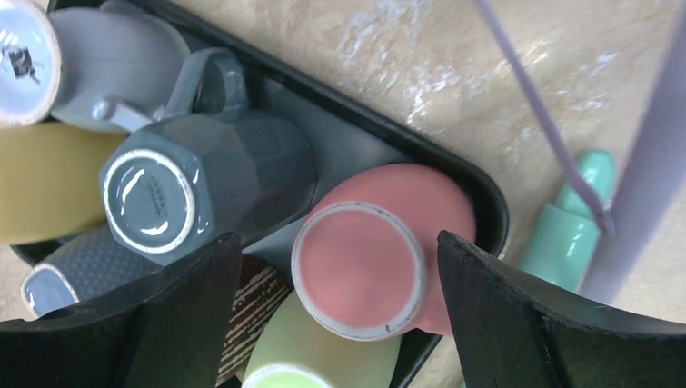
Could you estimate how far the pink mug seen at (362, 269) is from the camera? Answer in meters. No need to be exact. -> 0.16 m
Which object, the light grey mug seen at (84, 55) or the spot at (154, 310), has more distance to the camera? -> The light grey mug seen at (84, 55)
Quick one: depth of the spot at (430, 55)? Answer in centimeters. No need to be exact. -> 24 cm
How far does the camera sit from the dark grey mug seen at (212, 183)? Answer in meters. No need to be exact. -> 0.17 m
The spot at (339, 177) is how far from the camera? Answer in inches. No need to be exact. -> 10 in
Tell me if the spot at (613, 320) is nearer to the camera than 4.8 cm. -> No
